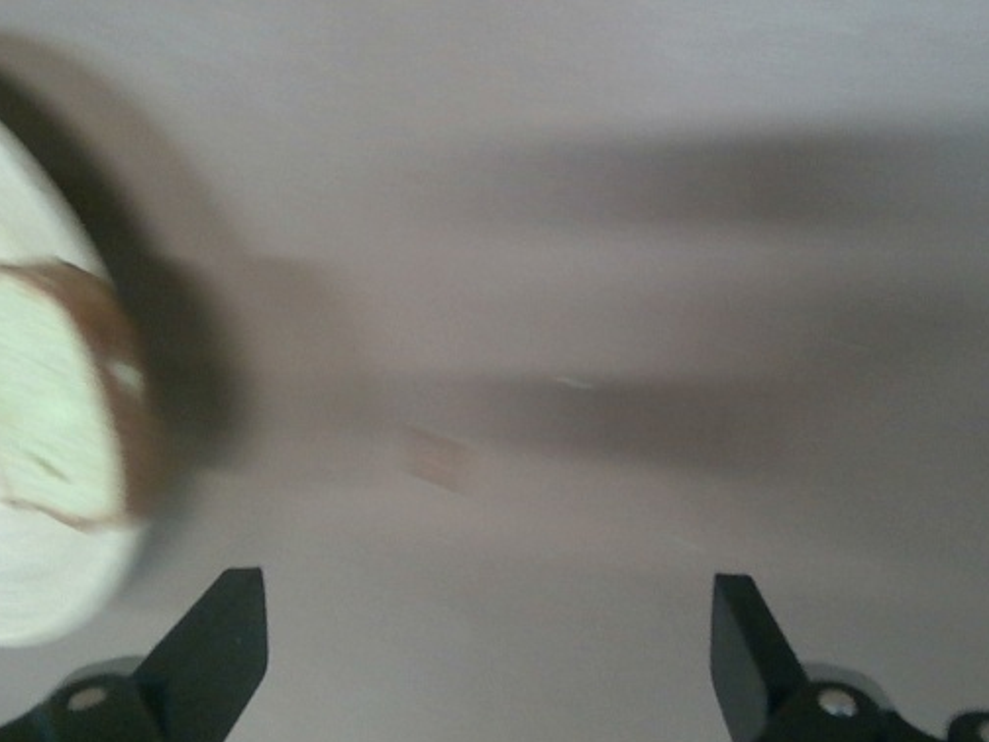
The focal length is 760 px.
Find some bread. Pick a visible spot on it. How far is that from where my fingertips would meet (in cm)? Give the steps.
Where the fingertips would meet: pixel (496, 591), depth ≈ 16.4 cm
Bread: pixel (42, 340), depth ≈ 29.2 cm
Forward = object depth - fingertip depth = 29.2 - 16.4 = 12.8 cm
Right of the fingertips ≈ -18.5 cm
Down from the fingertips ≈ -5.0 cm
Total distance = √(forward² + right² + down²) = √(12.8² + (-18.5)² + (-5.0)²) = 23.0 cm
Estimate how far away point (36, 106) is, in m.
0.330
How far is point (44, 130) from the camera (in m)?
0.332
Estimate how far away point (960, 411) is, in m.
0.244
